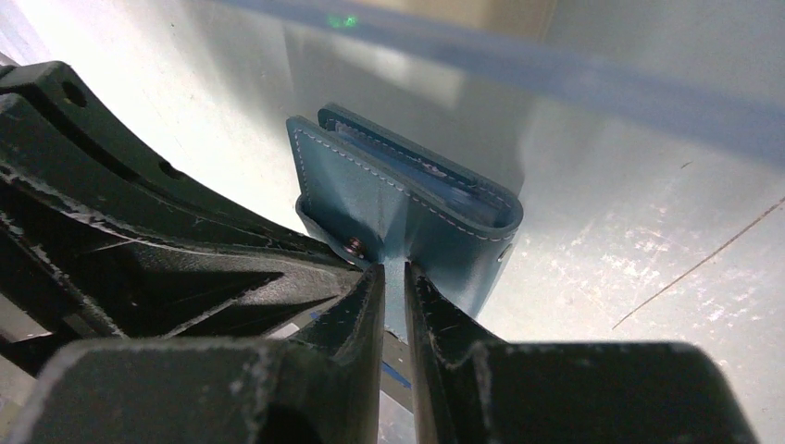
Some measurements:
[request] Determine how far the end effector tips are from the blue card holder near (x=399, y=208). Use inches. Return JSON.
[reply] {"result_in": 1.3}
